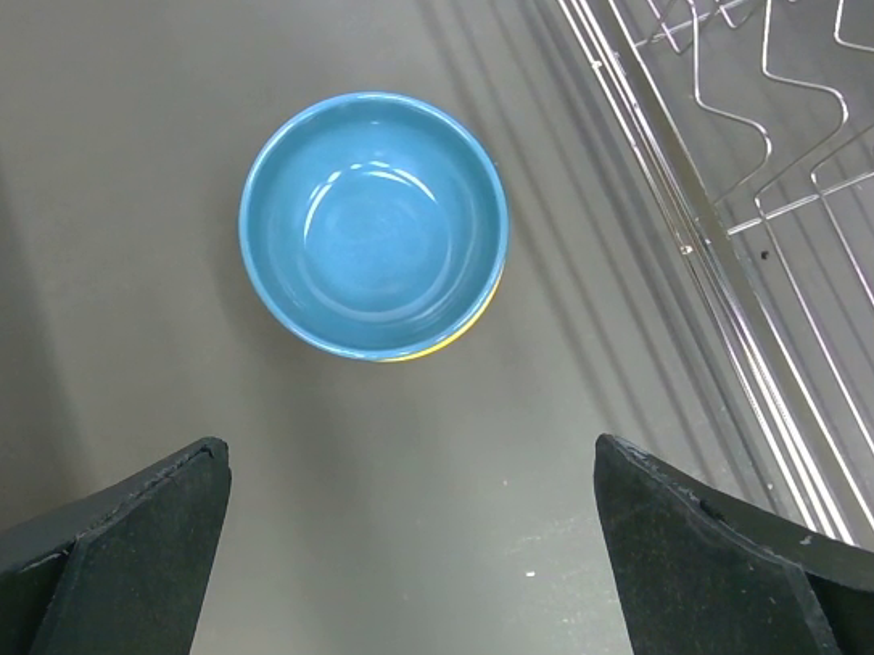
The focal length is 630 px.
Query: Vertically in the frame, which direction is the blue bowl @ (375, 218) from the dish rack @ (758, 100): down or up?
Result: down
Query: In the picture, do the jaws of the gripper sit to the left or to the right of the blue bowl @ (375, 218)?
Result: right
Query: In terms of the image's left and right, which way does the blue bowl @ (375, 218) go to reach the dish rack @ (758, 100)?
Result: right
